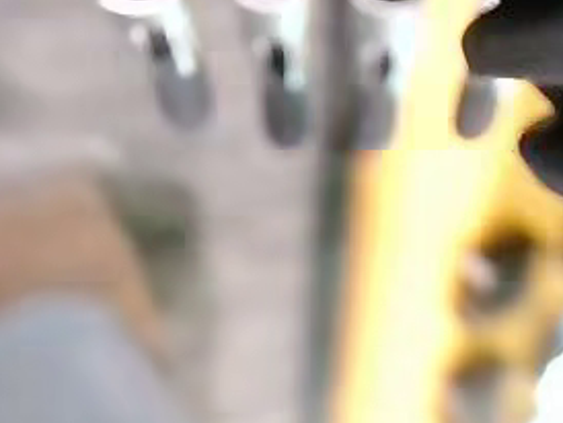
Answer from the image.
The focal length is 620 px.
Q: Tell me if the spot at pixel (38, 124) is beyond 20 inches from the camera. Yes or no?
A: Yes
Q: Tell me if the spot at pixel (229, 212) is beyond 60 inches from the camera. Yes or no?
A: No
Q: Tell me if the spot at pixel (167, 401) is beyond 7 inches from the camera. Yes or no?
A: Yes
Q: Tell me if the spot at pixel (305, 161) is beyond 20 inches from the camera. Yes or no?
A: Yes
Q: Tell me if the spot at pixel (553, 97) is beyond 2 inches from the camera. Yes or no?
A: Yes
